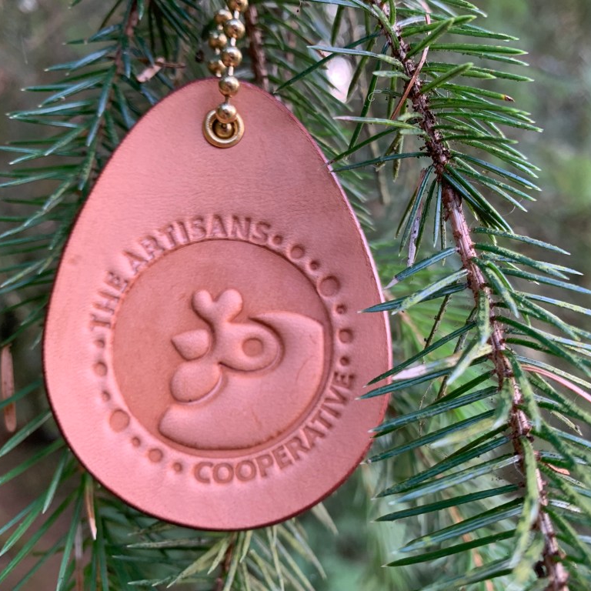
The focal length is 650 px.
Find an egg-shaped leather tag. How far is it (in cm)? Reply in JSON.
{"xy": [217, 319], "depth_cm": 9.3}
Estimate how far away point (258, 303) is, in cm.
9.4
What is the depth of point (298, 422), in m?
0.093
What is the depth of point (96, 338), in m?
0.091
